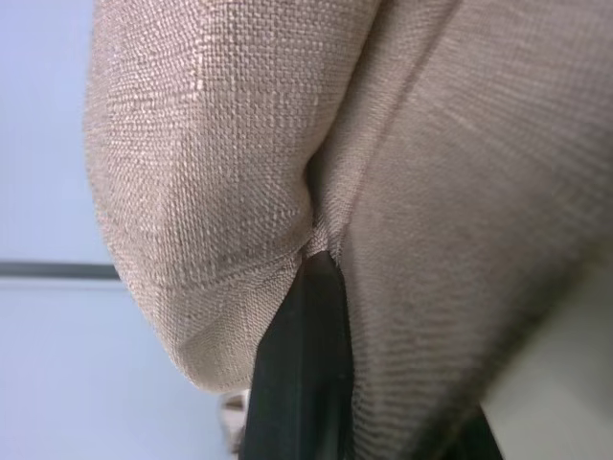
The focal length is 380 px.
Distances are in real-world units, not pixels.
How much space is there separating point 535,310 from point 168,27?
0.077m

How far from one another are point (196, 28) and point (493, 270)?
0.063m

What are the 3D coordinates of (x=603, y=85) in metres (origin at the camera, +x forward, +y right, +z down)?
(0.057, 0.046, -0.022)

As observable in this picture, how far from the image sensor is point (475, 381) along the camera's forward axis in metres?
0.062

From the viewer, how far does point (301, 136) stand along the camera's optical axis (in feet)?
0.222

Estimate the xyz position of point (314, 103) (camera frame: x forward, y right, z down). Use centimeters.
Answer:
(6.5, 0.1, -2.2)

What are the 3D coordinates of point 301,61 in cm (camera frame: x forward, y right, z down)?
(6.1, -0.1, -2.7)

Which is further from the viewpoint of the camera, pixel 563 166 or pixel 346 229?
pixel 346 229

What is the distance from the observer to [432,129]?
63 mm

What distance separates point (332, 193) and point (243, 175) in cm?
2.2

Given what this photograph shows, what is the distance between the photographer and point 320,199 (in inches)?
3.31

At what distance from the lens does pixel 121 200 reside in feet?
0.247

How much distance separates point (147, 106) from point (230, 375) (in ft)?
0.255

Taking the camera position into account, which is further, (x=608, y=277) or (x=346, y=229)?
(x=346, y=229)

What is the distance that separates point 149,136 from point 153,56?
0.046 feet

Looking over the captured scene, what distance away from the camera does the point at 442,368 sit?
0.204 ft

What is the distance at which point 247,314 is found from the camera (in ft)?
0.300

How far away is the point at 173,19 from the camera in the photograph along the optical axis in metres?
0.062

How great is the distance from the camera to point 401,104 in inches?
2.73
